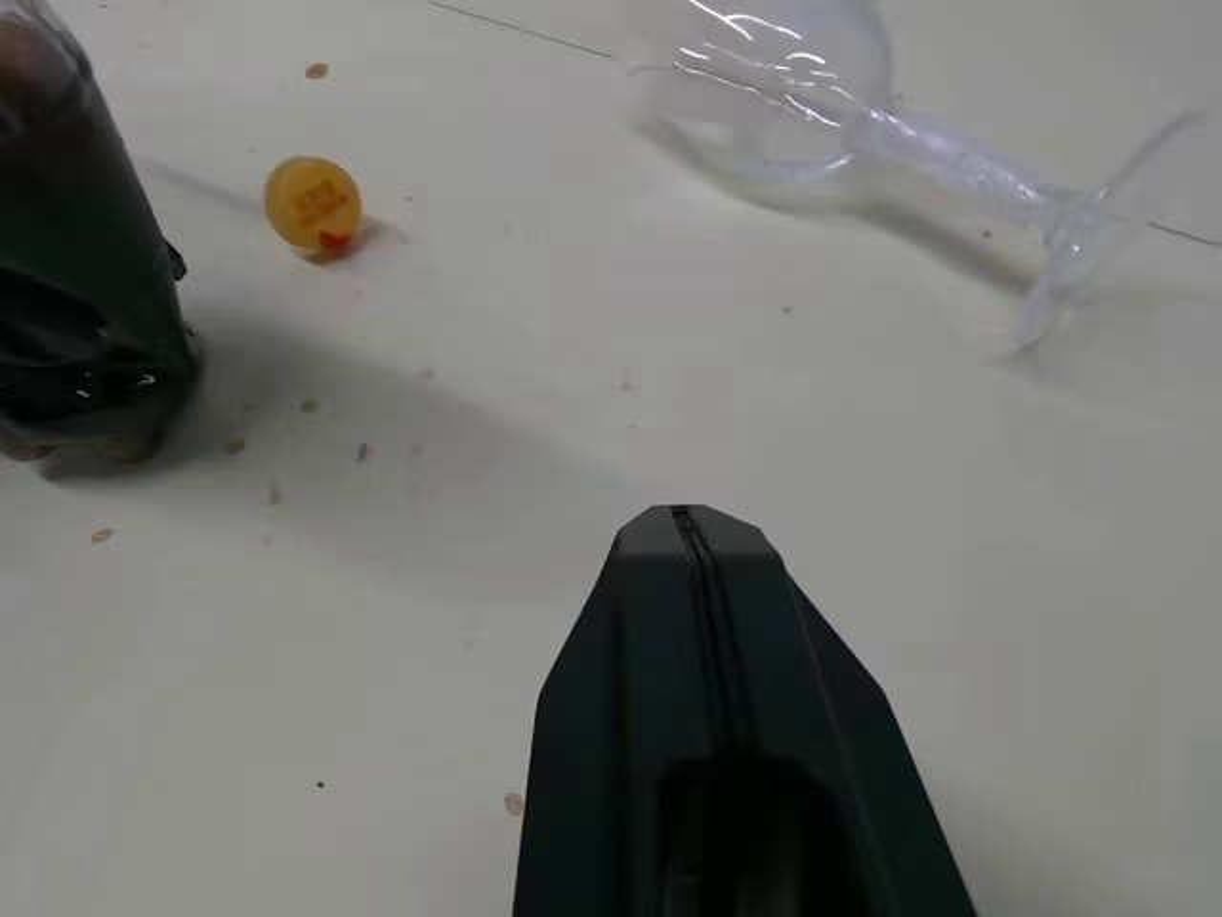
Judging by the image, how wide do you think the yellow-orange cap at (312, 199) is?
=> 2.9 cm.
